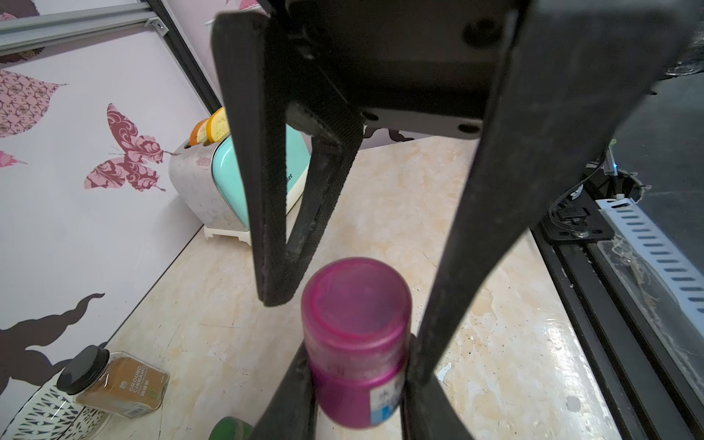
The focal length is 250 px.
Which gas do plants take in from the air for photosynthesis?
Plants take in carbon dioxide for photosynthesis.

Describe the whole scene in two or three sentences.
A dark gripper is holding a pink container above a shiny, cream-coloured tabletop with a marbled look. A clear jar with a dark lid, a patterned basket and a holder with colourful items stand along the wall side, and the pale wall has butterfly decorations. Dark rails and some equipment run along the other side of the table.

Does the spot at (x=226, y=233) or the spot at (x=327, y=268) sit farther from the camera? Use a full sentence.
Of the spot at (x=226, y=233) and the spot at (x=327, y=268), the one sitting further away is the spot at (x=226, y=233).

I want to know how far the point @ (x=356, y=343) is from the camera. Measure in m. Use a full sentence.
Seen from the camera, the point @ (x=356, y=343) lies at a depth of 0.062 m.

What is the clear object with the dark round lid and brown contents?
It is a jar.

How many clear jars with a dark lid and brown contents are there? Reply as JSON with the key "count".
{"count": 1}

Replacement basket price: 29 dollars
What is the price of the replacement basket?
The replacement basket costs 29 dollars.

